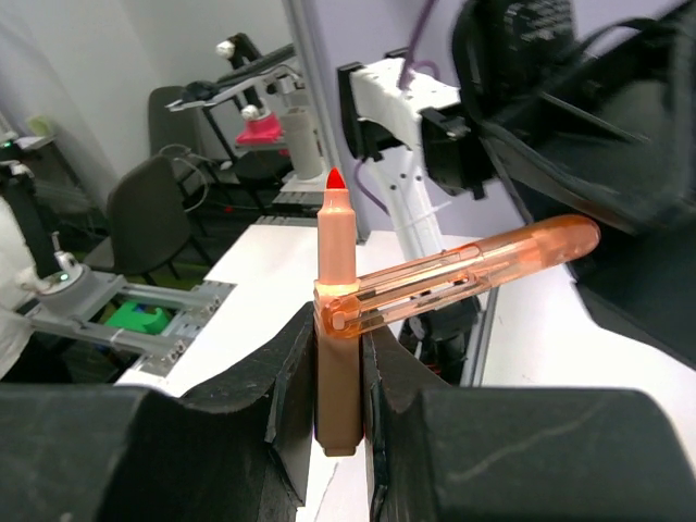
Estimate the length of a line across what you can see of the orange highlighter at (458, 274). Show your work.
Physical size ≈ 1.4 cm
Edges: (450, 250), (466, 296)
Size in pixels = √((466 − 450)² + (296 − 250)²) = 49 px
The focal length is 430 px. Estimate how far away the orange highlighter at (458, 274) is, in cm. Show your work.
Depth = focal length × physical size ÷ size in pixels = 430 × 1.4 ÷ 49 = 12.3 cm
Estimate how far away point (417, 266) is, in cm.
11.6
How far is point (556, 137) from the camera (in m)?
0.158
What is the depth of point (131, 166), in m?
2.563
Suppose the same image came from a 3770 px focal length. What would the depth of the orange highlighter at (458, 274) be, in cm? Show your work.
Depth = focal length × physical size ÷ size in pixels = 3770 × 1.4 ÷ 49 = 107.7 cm
